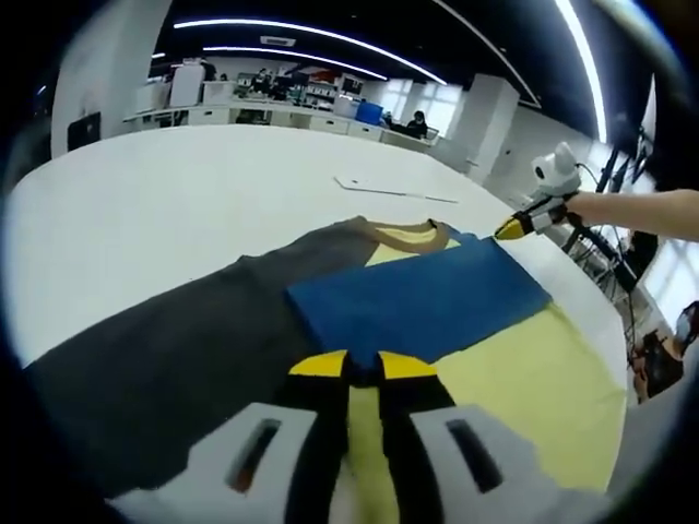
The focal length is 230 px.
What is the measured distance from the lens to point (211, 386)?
0.289 ft

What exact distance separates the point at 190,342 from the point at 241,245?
0.339 feet

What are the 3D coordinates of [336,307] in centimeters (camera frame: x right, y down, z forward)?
(-1.5, 3.4, 15.3)

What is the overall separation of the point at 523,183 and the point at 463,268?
15.902 ft

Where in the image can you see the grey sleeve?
[164, 349]

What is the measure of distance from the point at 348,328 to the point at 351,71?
23.360 feet

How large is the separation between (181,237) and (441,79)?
621.4 cm

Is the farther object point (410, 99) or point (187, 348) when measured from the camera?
point (410, 99)

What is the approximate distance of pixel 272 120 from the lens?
371.5 centimetres

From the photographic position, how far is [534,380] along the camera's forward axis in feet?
0.450

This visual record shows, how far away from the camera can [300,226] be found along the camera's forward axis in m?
0.233

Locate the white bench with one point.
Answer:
(164, 186)

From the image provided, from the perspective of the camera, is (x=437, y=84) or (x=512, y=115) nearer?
(x=512, y=115)

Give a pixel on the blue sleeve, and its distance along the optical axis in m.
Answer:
(421, 301), 0.179 m

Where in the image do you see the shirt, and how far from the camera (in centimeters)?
[481, 360], 14.7 centimeters

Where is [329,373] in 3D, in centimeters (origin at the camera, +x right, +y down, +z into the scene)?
(-1.3, 5.1, 9.1)

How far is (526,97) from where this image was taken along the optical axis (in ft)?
9.301

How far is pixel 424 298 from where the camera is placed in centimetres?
18.3

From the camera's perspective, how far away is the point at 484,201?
60.6cm

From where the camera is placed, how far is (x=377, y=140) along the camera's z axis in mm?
2235
